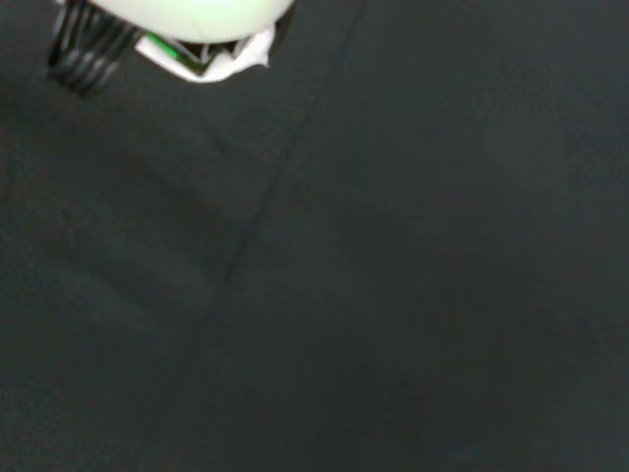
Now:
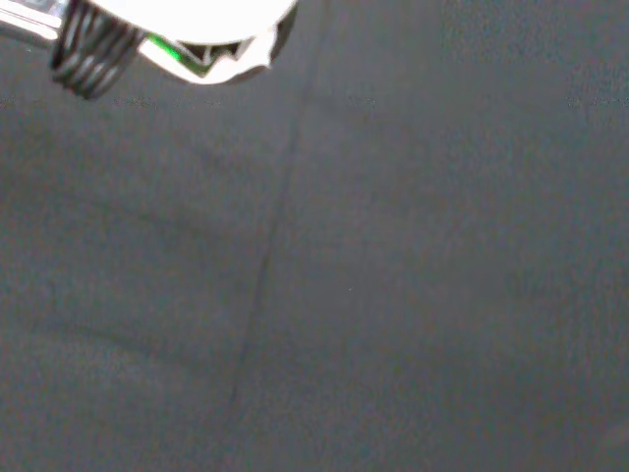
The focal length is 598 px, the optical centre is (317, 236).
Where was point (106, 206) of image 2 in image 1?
[124, 162]
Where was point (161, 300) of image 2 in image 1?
[153, 255]
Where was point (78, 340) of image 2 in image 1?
[79, 272]
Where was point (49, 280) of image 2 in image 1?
[64, 215]
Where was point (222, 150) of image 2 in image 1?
[228, 139]
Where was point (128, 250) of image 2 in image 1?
[134, 205]
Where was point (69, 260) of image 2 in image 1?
[84, 201]
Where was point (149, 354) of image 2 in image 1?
[135, 298]
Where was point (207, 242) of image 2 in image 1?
[200, 215]
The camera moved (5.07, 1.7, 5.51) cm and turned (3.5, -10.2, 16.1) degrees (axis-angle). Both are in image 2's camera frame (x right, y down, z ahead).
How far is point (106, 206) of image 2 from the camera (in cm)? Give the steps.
Same point in image 1: (124, 162)
Lens distortion: small
Corrected for the turn = (124, 162) rotated by (-3.5, 10.2, -16.1) degrees = (228, 240)
Parallax in x = 228 − 106 = 122 px
Pixels from centre = 228 − 317 = -89 px
Depth = (focal length × move right − pixels from centre × move ahead) / parallax = (598 × 5.07 − (-89) × 5.51) / 122 = (3031.86 − (-490.39)) / 122 = 3522.25 / 122 = 28.9 cm
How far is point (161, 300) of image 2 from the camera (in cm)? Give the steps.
Same point in image 1: (153, 255)
Lens distortion: small
Corrected for the turn = (153, 255) rotated by (-3.5, 10.2, -16.1) degrees = (278, 319)
Parallax in x = 278 − 161 = 117 px
Pixels from centre = 278 − 317 = -39 px
Depth = (focal length × move right − pixels from centre × move ahead) / parallax = (598 × 5.07 − (-39) × 5.51) / 117 = (3031.86 − (-214.89)) / 117 = 3246.75 / 117 = 27.8 cm
